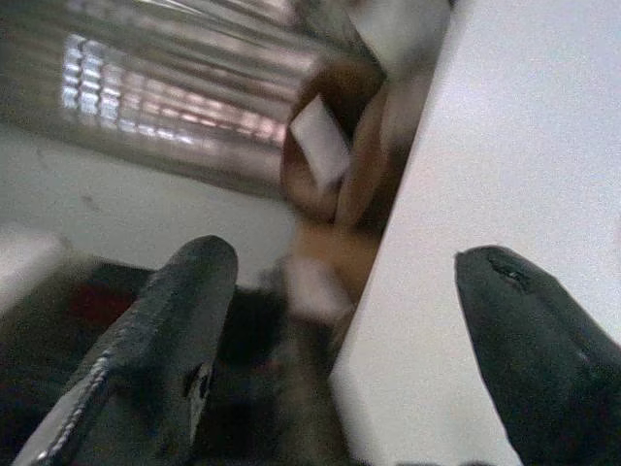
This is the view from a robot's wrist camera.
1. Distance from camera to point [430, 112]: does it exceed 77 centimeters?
no
